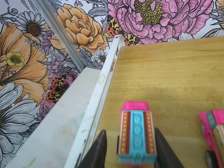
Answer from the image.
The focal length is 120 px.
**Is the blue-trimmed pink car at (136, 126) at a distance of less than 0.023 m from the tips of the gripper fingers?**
Yes.

